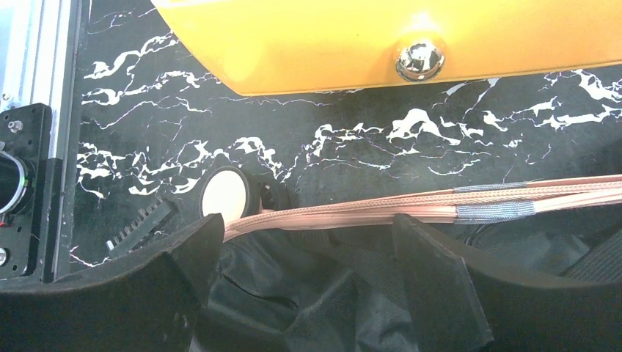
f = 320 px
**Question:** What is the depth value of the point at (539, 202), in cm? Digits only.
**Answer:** 13.4

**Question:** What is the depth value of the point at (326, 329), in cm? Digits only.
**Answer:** 22.0

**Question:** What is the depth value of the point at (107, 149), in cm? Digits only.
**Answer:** 34.2

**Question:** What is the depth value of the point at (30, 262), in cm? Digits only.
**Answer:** 32.9

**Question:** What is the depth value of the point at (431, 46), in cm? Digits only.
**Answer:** 13.3

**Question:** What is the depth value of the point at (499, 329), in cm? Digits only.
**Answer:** 6.5

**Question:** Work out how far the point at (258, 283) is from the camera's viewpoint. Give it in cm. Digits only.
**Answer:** 19.6

